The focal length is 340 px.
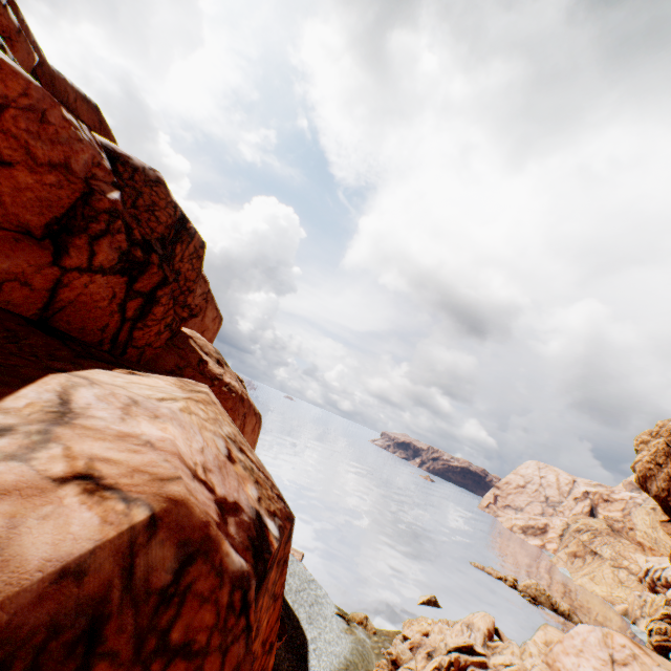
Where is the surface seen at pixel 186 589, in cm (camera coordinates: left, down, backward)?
(182, 311, -410)

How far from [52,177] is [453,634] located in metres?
37.0

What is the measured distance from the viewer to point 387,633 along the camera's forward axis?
98.7 ft

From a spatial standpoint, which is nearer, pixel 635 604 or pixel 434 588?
pixel 434 588

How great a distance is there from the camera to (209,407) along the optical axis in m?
8.67

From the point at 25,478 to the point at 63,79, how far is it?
3073cm

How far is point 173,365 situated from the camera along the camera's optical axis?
17328 millimetres

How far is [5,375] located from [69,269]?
5.97 meters

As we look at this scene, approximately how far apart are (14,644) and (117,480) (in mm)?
1739

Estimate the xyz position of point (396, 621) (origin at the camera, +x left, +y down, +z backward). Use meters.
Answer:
(-6.03, 28.07, -32.97)

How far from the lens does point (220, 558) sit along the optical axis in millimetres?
4719

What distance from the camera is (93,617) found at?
130 inches

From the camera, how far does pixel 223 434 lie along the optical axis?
816 cm

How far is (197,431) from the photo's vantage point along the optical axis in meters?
7.04

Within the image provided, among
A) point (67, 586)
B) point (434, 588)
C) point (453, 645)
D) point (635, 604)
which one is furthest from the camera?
point (635, 604)

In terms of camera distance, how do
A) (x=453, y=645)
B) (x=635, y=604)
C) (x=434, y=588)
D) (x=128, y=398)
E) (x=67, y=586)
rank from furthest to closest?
1. (x=635, y=604)
2. (x=434, y=588)
3. (x=453, y=645)
4. (x=128, y=398)
5. (x=67, y=586)

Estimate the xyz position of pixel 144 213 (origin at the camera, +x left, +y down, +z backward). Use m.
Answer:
(7.73, -4.93, -13.55)

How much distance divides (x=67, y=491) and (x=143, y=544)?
43.3 inches

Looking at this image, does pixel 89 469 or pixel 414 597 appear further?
pixel 414 597

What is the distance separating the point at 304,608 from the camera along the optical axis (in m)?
26.9

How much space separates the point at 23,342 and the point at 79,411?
3.68 meters

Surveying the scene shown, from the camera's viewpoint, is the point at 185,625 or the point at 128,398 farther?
the point at 128,398

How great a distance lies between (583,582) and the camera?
259ft
